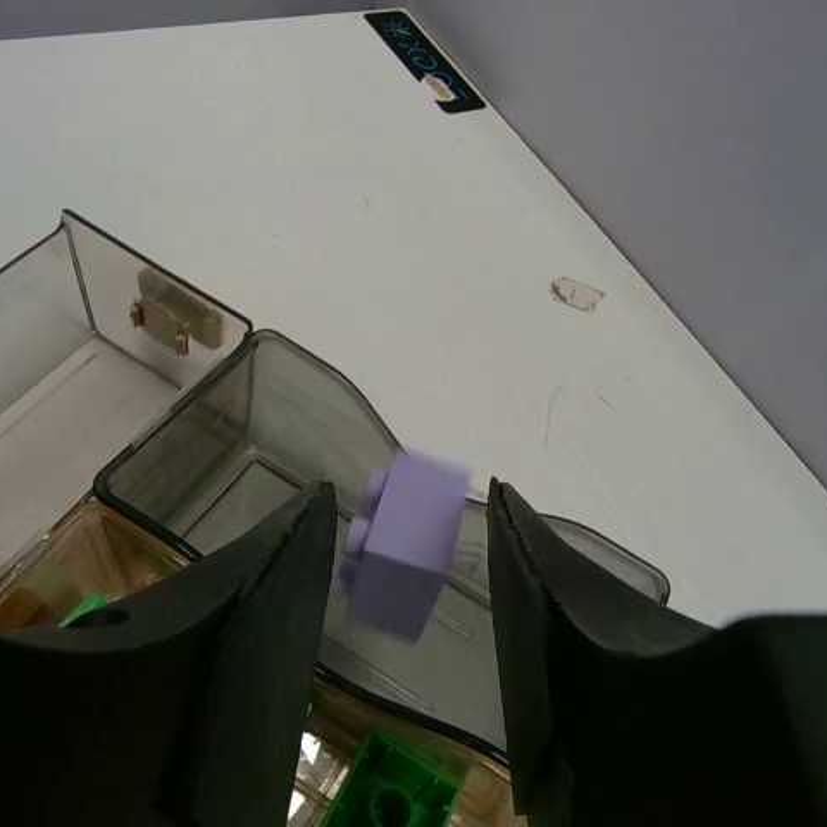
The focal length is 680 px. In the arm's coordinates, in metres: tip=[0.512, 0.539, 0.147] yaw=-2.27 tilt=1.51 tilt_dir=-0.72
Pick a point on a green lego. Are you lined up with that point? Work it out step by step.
Green lego: at (390, 791)
Spot straight below the gripper: (334, 650)
Gap right in the picture: about 0.015 m
Gap up in the picture: about -0.047 m
Picture right, in the arm's axes = (cos(yaw), sin(yaw)) = (cos(-2.27), sin(-2.27)) = (-0.644, -0.765)
Picture up, in the arm's axes = (-sin(yaw), cos(yaw)) = (0.765, -0.644)
Move = gap right * picture right + gap up * picture up = 0.015 * (-0.644, -0.765) + (-0.047) * (0.765, -0.644) = (-0.046, 0.019) m
New position = tip + move = (0.512, 0.539) + (-0.046, 0.019) = (0.466, 0.558) m
Distance to move = sqrt((-0.046)^2 + 0.019^2) = 0.050 m
Lined up (within 0.02 m)? 0.050 >= 0.02, so no
